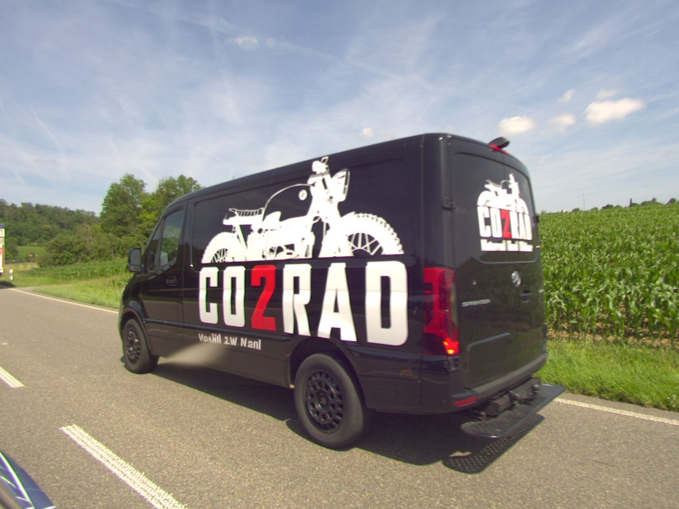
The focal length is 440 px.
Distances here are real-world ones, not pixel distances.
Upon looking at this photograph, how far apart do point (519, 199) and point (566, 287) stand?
528 millimetres

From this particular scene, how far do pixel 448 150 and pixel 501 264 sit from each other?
0.80 m

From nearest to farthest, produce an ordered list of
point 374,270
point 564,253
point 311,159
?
point 564,253
point 374,270
point 311,159

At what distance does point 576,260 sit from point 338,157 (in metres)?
2.05

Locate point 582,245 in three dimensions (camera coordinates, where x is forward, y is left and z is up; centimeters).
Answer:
(223, -126, 5)

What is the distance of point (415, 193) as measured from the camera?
288 centimetres

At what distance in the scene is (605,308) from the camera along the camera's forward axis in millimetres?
2099

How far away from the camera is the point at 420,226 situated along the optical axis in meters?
2.91

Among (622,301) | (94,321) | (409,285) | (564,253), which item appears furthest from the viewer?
(94,321)

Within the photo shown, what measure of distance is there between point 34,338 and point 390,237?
886 cm

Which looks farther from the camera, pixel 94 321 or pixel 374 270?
pixel 94 321

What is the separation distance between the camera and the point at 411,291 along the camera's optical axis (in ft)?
9.37

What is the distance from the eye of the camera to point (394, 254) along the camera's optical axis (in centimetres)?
299

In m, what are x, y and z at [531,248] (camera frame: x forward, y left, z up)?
(2.38, -1.06, 0.03)

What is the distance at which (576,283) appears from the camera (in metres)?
2.22

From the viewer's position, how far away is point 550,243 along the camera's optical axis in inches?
93.0

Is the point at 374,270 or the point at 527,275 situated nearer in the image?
the point at 527,275

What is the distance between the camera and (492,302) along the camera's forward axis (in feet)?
7.99

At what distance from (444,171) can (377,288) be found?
35.6 inches

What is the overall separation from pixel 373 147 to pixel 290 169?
2.96ft

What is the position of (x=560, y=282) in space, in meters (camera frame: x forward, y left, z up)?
(2.28, -1.18, -0.14)

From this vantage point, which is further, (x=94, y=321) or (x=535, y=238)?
(x=94, y=321)

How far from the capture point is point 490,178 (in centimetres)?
261
